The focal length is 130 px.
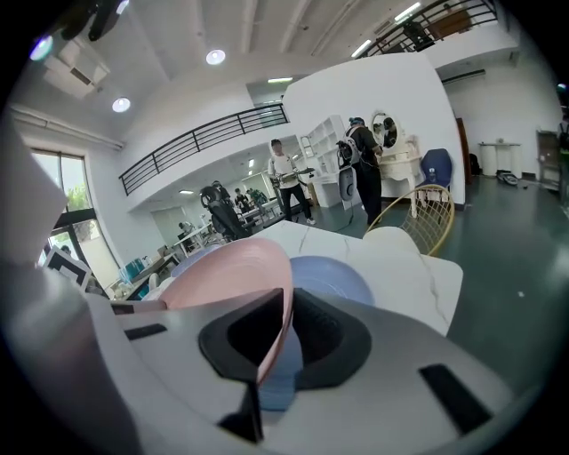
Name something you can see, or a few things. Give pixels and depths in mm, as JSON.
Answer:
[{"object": "pink plate", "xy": [230, 266], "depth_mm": 163}, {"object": "blue plate", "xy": [331, 279], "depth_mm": 224}]

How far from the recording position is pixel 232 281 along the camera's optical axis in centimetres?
15.2

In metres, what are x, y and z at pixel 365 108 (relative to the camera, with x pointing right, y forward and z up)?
(1.246, 1.603, 1.889)

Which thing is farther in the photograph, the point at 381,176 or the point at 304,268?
the point at 381,176

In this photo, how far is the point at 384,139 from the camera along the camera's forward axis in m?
1.59

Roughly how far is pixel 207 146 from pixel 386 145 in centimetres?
450.3

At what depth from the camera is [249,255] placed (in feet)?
0.52

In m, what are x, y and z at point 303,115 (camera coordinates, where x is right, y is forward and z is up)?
(0.384, 3.030, 2.926)

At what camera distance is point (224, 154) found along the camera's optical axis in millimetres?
3481

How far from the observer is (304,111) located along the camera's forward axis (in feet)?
9.48

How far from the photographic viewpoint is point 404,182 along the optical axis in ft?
5.36

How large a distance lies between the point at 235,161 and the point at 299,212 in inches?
116.57

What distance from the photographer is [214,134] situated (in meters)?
3.37

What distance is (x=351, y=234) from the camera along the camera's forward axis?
5.950 ft

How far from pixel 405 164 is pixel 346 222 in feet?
4.02

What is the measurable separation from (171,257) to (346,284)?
1724mm

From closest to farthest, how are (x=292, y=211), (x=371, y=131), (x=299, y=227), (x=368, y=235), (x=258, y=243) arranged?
(x=258, y=243) < (x=299, y=227) < (x=368, y=235) < (x=371, y=131) < (x=292, y=211)

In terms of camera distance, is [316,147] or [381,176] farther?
[316,147]
